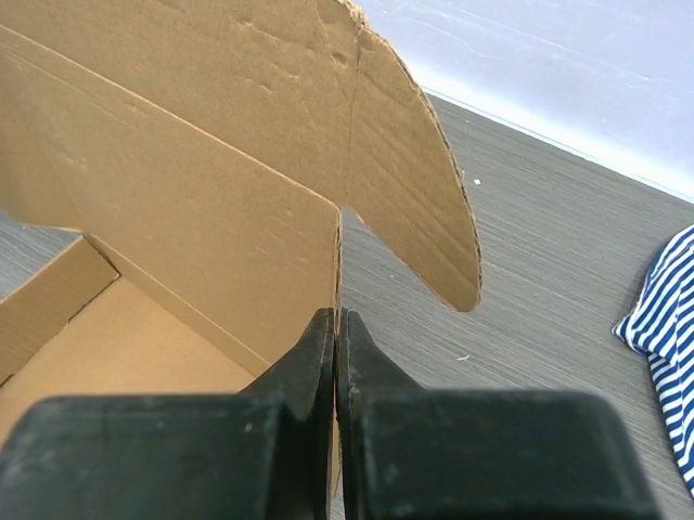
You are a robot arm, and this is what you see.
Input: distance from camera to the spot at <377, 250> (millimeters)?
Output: Around 437 millimeters
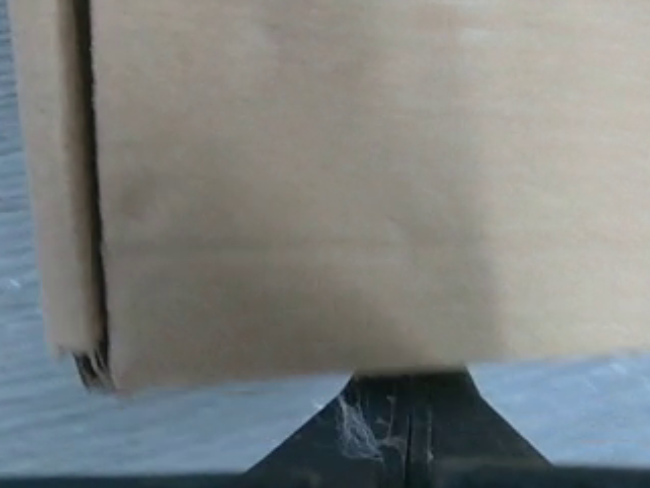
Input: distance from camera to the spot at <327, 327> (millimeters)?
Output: Around 102 millimeters
